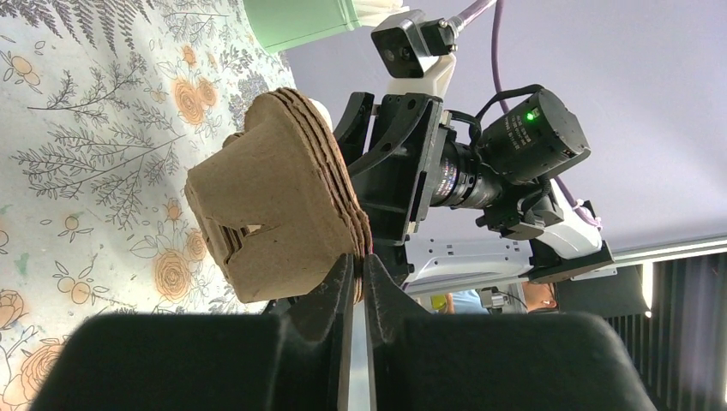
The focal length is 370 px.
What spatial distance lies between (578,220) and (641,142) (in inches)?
17.78

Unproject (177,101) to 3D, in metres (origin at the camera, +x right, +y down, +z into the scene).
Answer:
(-0.176, -0.101, 0.343)

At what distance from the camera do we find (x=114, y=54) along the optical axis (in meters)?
0.28

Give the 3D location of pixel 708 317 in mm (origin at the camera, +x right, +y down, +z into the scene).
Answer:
(2202, 692, 2341)

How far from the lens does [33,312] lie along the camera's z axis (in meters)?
0.19

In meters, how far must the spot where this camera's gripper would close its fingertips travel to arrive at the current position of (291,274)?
0.03

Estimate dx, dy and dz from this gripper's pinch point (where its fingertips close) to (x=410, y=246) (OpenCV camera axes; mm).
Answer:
(67, 34, 384)

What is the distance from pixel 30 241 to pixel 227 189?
133mm

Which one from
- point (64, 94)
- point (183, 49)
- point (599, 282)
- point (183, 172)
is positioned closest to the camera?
point (64, 94)

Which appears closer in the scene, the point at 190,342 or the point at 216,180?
the point at 190,342

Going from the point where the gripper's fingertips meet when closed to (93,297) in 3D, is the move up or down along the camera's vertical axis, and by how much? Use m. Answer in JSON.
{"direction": "down", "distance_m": 0.035}

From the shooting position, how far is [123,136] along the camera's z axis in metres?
0.27

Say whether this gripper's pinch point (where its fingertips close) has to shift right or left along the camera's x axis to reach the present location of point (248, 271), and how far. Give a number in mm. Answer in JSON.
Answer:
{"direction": "left", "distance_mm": 49}

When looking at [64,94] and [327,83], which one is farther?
[327,83]

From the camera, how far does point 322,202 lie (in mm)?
143

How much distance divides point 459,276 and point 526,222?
239 millimetres

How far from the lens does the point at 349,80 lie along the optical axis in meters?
0.76

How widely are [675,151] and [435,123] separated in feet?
2.51

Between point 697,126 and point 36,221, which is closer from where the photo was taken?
point 36,221

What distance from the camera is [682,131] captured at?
2.360ft

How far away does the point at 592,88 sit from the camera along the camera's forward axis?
2.327ft

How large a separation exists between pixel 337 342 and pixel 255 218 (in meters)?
0.09

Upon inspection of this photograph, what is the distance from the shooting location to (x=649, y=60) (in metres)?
0.68

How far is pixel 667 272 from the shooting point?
236.6cm

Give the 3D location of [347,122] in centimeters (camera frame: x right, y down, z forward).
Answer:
(-1.4, -6.7, 28.4)

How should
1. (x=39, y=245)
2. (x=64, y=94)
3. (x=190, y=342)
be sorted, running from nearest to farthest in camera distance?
(x=190, y=342) → (x=39, y=245) → (x=64, y=94)

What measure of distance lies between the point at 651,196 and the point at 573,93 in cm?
28.7
